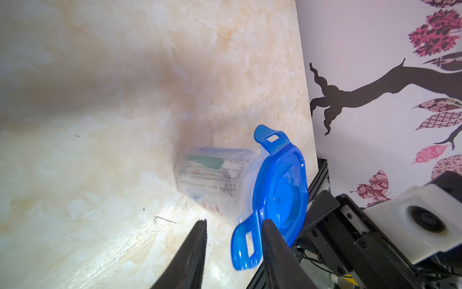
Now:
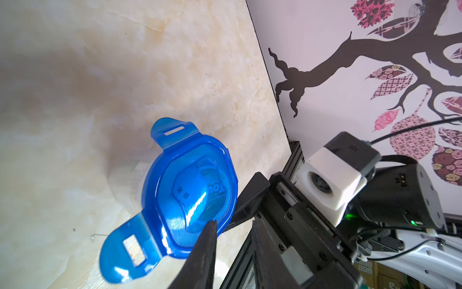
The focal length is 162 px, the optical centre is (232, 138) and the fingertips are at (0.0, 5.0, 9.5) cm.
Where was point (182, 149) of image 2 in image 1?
[282, 156]
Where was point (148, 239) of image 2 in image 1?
[258, 235]
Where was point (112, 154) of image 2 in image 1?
[179, 146]
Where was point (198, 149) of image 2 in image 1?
[289, 157]
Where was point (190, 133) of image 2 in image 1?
[285, 143]
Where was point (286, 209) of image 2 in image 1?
[356, 236]
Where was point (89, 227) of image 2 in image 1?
[154, 209]
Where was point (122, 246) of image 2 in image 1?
[244, 239]
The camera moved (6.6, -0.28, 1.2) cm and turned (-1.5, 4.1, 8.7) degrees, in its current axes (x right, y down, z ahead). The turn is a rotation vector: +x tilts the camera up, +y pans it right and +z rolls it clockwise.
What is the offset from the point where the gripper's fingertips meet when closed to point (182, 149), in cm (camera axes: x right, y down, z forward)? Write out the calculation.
In image 1: (282, 156)
Lens distortion: small
With the camera's turn undone = (282, 156) rotated by (1.5, -4.1, -8.7) degrees = (271, 145)
Parallax in x = 271 - 182 = 89 px
Pixels from centre = 271 - 232 = 39 px
Depth = (focal length · move right - pixels from centre · move ahead) / parallax = (162 · 6.6 - 39 · 1.2) / 89 = (1069.2 - 46.8) / 89 = 1022.4 / 89 = 11.5 cm
Right of the camera = (x - centre x) · depth / focal length = (182 - 232) · 11.5 / 162 = -3.5 cm
Down from the camera = (y - centre y) · depth / focal length = (149 - 138) · 11.5 / 162 = 0.8 cm
Offset = (right, down, depth) - fingertips = (-3.5, 0.8, 11.5) - (0.0, 5.0, 9.5) = (-3.5, -4.2, 2.0) cm
Between the fingers? no
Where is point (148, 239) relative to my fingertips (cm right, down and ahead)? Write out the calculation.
In image 1: (258, 235)
Lens distortion: small
With the camera's turn undone = (258, 235) rotated by (1.5, -4.1, -8.7) degrees = (260, 224)
Parallax in x = 260 - 148 = 112 px
Pixels from centre = 260 - 232 = 28 px
Depth = (focal length · move right - pixels from centre · move ahead) / parallax = (162 · 6.6 - 28 · 1.2) / 112 = (1069.2 - 33.6) / 112 = 1035.6 / 112 = 9.2 cm
Right of the camera ≈ -4.8 cm
Down from the camera ≈ 5.3 cm
Offset = (right, down, depth) - fingertips = (-4.8, 5.3, 9.2) - (0.0, 5.0, 9.5) = (-4.8, 0.3, -0.3) cm
Between the fingers? maybe
